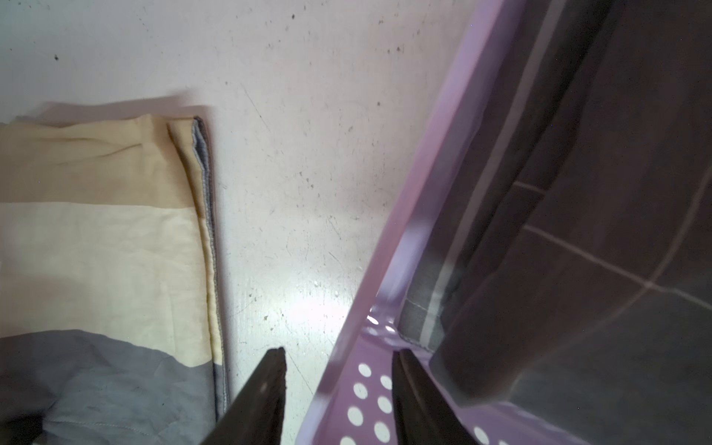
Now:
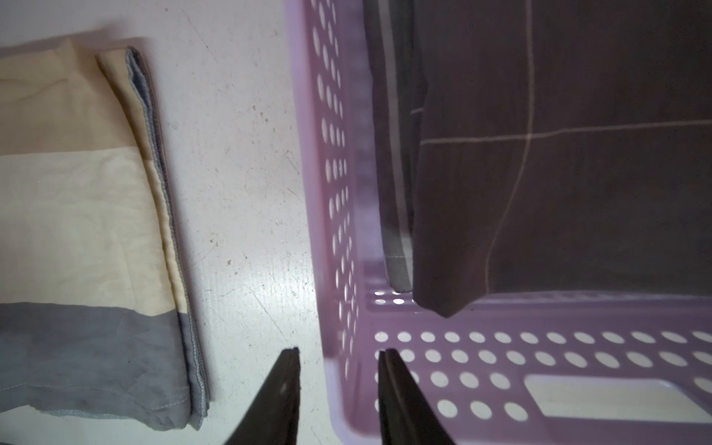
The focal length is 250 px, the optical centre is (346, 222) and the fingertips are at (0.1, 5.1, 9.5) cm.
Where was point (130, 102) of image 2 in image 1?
[191, 165]
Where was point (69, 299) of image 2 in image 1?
[117, 334]
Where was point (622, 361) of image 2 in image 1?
out of view
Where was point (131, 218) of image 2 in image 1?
[181, 272]
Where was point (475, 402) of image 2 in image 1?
out of view
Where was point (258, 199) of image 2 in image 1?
[298, 260]
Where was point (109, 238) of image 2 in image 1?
[159, 288]
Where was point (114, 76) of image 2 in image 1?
[180, 143]
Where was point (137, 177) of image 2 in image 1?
[192, 235]
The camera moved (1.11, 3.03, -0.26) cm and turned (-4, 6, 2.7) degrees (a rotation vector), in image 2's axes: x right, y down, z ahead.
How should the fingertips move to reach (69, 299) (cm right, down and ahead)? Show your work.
In image 1: (117, 334)
Lens distortion: small
Corrected for the turn = (117, 334) rotated by (4, -6, -2.7) degrees = (78, 336)
Shift in y = 336 − 299 = 37 px
Pixels from centre = 336 − 222 = 114 px
Depth = (focal length × move down − pixels from centre × move ahead) / shift = (250 × 3.03 − 114 × (-0.26)) / 37 = (757.5 − (-29.64)) / 37 = 787.14 / 37 = 21.3 cm
Right of the camera ≈ -23.8 cm
Down from the camera ≈ 6.2 cm
Offset = (right, down, depth) − fingertips = (-23.8, 6.2, 21.3) − (0.1, 5.1, 9.5) = (-23.9, 1.1, 11.8) cm
Between the fingers? no
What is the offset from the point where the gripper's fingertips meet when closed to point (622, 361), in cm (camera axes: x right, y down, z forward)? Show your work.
In image 1: out of view, so can't triangulate
Estimated depth ≈ 13.4 cm
Right of the camera ≈ 14.9 cm
Down from the camera ≈ 7.0 cm
Offset = (right, down, depth) − fingertips = (14.9, 7.0, 13.4) − (0.1, 5.1, 9.5) = (14.8, 1.9, 3.9) cm
Between the fingers? no
